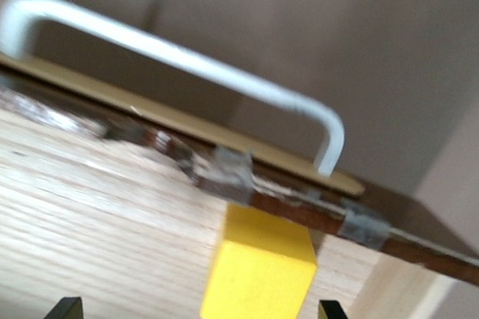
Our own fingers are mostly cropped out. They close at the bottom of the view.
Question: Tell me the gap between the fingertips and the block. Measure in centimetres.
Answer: 4.7 cm

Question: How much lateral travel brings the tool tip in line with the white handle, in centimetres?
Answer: Left: 7.9 cm

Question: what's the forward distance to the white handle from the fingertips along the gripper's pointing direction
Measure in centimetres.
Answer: 2.5 cm

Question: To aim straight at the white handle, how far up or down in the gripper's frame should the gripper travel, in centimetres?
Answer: Up: 12.6 cm

